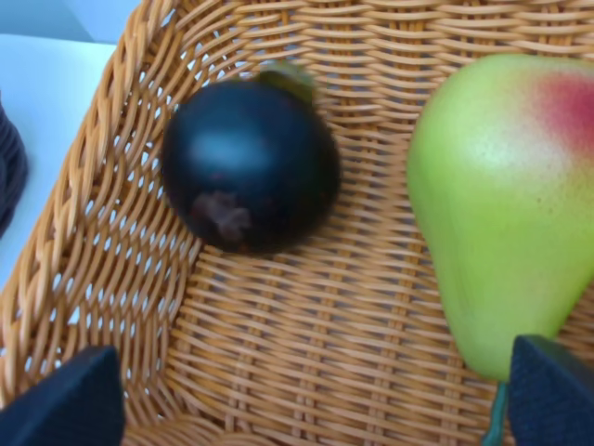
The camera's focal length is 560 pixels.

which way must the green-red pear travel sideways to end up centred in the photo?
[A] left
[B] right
A
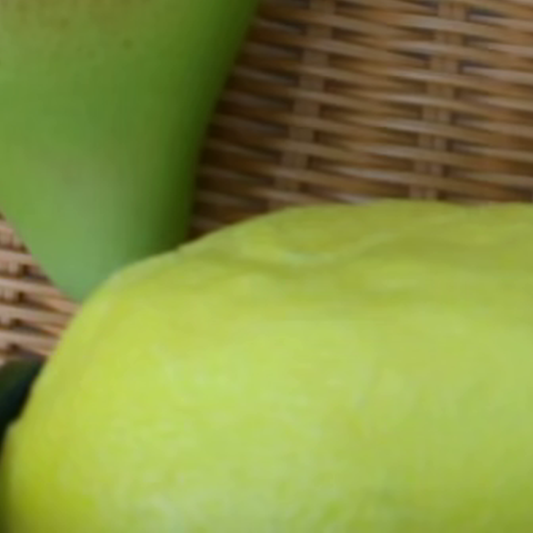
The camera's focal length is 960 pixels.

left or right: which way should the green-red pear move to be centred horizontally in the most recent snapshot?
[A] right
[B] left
A
